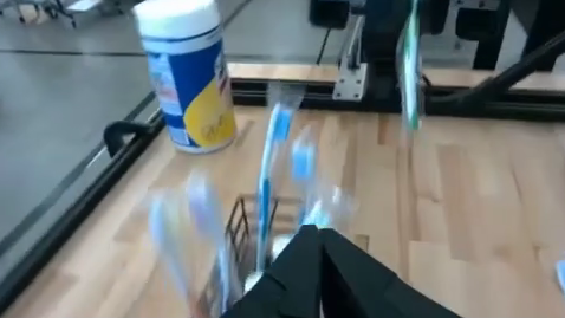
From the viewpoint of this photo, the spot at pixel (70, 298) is 0.402m away.
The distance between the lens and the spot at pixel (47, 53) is 3.434m.
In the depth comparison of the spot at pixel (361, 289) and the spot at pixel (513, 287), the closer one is the spot at pixel (361, 289).
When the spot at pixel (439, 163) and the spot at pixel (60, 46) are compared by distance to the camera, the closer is the spot at pixel (439, 163).
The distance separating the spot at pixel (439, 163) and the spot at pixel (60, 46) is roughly 3.902m.
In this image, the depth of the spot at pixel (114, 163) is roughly 0.572m.
